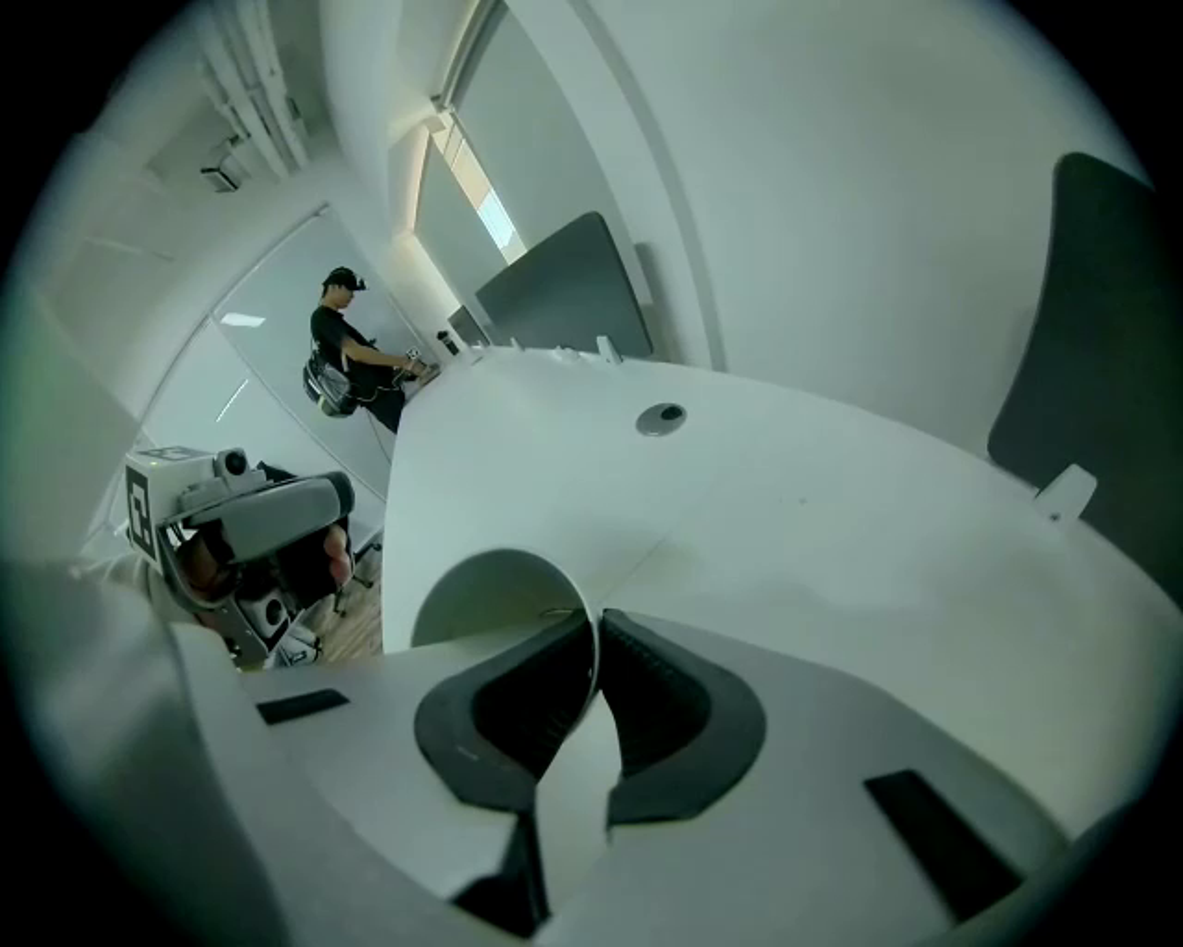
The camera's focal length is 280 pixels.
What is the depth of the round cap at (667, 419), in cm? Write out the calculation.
Real span ≈ 5.8 cm
Edges: (638, 419), (684, 419)
Span in pixels = 684 - 638 = 46 px
Distance = focal length · real span / span in pixels = 280 · 5.8 / 46 = 35.3 cm
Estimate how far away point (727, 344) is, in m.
0.379
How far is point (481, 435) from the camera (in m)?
0.539
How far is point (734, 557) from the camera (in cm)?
19.3
